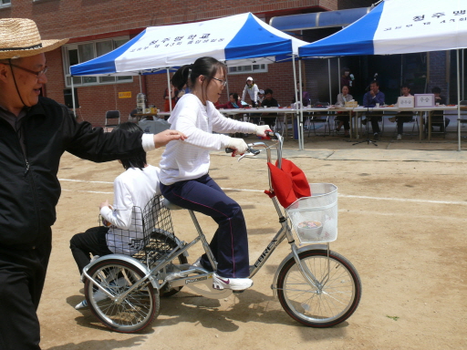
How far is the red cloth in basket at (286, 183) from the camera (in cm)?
333.8
